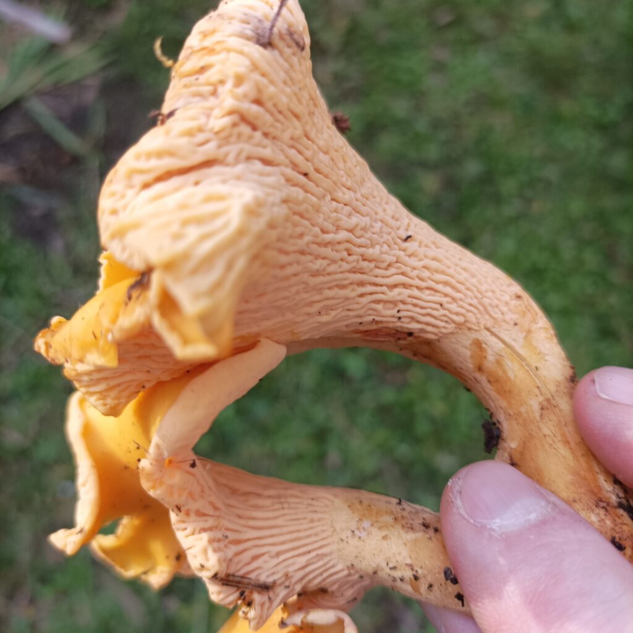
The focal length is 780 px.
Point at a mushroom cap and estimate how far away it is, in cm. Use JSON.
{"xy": [122, 489], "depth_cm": 12.6}
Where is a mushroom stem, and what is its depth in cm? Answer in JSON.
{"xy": [296, 538], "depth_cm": 12.5}
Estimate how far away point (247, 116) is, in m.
0.093
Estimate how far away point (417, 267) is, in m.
0.122
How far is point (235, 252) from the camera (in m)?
0.085
